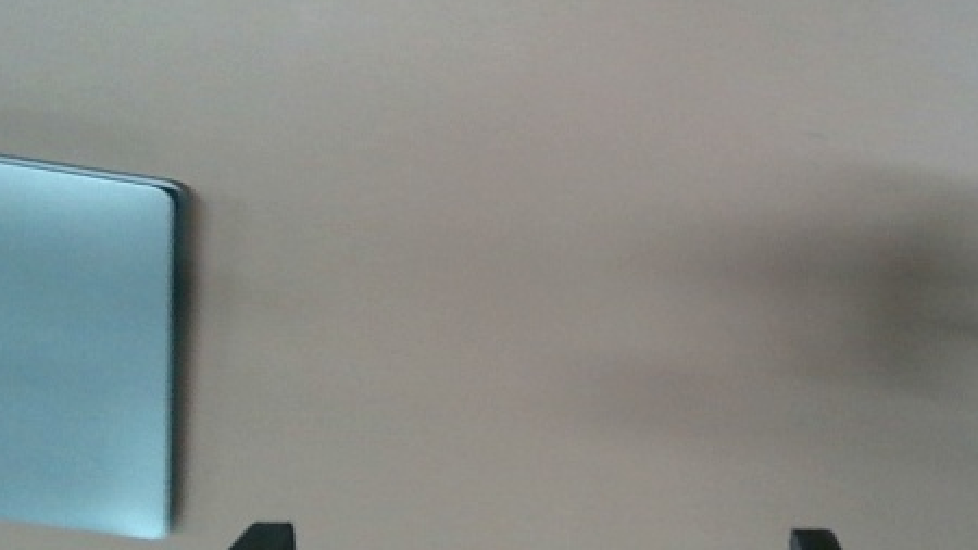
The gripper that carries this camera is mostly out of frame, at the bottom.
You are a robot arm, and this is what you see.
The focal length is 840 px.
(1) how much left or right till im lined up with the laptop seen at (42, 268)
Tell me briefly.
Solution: Close to 28.9 cm left.
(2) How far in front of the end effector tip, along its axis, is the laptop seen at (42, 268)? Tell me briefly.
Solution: About 29.0 cm, forward only.
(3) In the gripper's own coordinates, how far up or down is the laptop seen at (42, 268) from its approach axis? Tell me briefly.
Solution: Move 1.2 cm up.
